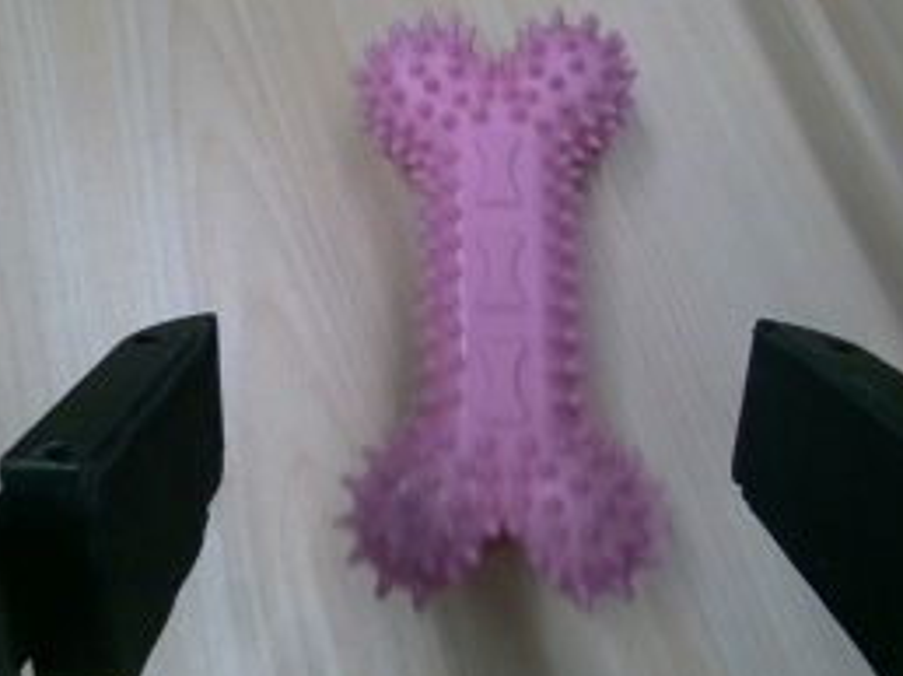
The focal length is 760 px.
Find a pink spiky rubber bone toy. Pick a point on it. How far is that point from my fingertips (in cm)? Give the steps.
Where the fingertips would meet: at (464, 348), depth ~ 11.2 cm
Pink spiky rubber bone toy: at (495, 467), depth ~ 13.2 cm
Ahead = object depth - fingertip depth = 13.2 - 11.2 = 2.0 cm
Right of the fingertips ~ 0.7 cm
Down from the fingertips ~ 2.2 cm
Total distance = sqrt(ahead**2 + right**2 + down**2) = sqrt(2.0**2 + 0.7**2 + 2.2**2) = 3.1 cm
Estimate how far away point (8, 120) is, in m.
0.190
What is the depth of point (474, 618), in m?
0.152
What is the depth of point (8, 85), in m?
0.193
